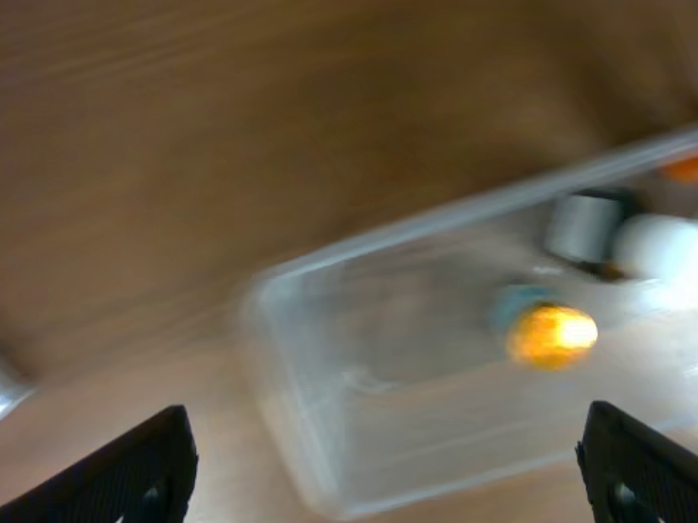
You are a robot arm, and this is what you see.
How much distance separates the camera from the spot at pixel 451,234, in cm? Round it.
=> 31cm
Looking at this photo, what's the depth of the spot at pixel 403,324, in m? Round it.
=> 0.32m
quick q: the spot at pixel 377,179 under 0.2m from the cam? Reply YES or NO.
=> NO
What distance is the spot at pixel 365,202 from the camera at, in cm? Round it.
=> 31cm
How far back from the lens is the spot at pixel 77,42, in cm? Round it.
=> 30cm
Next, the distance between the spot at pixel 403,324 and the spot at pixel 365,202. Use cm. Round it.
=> 9cm
